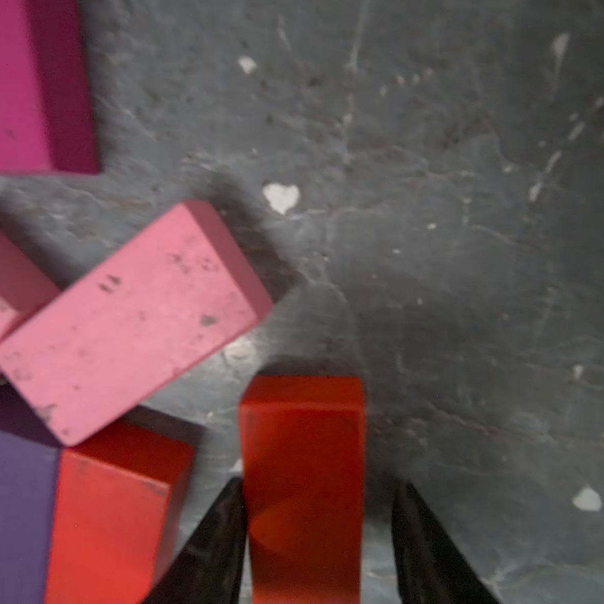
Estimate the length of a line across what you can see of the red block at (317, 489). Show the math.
Real size ≈ 2.9 cm
Edge pixels: (244, 489), (362, 489)
Apparent size = 362 − 244 = 118 px
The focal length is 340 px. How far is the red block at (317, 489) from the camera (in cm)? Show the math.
Depth = focal length × real size ÷ apparent size = 340 × 2.9 ÷ 118 = 8.4 cm
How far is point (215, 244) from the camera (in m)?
0.07
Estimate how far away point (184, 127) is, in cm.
8.1
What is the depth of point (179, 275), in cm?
7.3
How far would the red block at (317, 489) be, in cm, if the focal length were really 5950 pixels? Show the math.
Depth = focal length × real size ÷ apparent size = 5950 × 2.9 ÷ 118 = 146.2 cm
